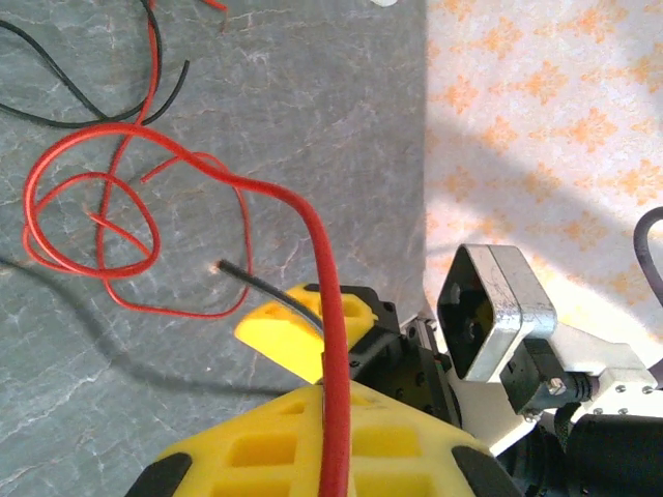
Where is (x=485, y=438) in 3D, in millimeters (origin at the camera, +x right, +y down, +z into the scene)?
(71, 84, 180)

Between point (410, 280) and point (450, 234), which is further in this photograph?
point (450, 234)

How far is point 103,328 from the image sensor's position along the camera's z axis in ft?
0.858

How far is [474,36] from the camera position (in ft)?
2.049

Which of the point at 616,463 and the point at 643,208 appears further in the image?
the point at 643,208

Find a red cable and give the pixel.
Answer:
(329, 300)

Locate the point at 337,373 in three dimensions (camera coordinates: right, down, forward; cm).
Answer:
(0.2, 2.2, 7.2)

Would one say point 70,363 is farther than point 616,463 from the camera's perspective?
Yes

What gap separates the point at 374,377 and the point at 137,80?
0.238 meters

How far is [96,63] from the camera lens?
0.244m

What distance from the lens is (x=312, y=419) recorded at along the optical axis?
0.233 ft

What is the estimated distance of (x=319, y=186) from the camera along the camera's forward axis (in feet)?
1.415

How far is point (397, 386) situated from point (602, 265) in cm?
52.4

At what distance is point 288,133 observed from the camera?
385mm

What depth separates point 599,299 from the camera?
0.583 metres

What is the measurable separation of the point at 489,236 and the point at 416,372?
1.728ft

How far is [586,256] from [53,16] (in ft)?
2.144

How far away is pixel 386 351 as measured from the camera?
0.685 feet
